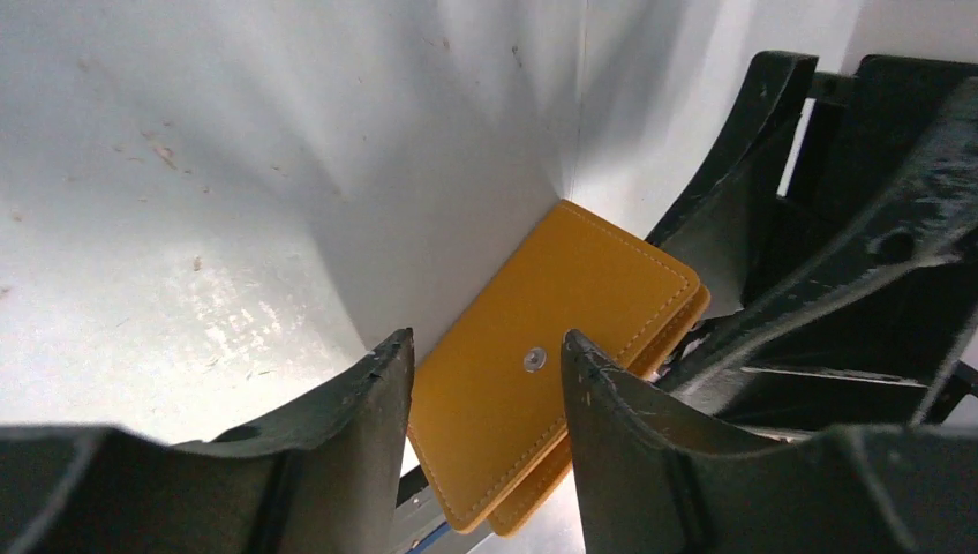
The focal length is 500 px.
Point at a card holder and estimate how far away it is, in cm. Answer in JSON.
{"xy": [585, 279], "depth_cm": 17.9}
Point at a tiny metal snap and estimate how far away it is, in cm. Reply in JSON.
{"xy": [534, 358], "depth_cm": 17.5}
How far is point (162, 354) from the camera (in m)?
0.132
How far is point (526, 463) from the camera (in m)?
0.158
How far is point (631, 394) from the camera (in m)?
0.094
